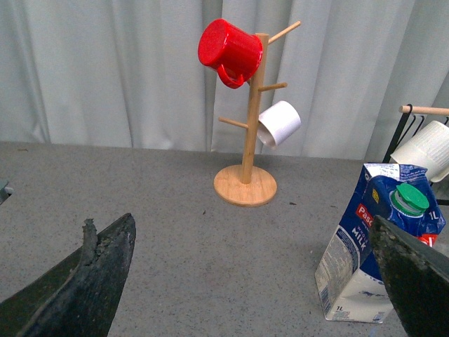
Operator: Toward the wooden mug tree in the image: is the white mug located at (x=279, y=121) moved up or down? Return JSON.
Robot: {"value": "down"}
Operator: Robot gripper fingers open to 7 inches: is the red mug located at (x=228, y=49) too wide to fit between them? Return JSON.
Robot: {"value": false}
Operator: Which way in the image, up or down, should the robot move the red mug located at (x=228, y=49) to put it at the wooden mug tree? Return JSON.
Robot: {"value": "down"}
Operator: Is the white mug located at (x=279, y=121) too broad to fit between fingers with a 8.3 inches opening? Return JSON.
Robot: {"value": false}
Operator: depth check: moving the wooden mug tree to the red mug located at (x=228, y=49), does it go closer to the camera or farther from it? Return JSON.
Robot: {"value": "closer"}
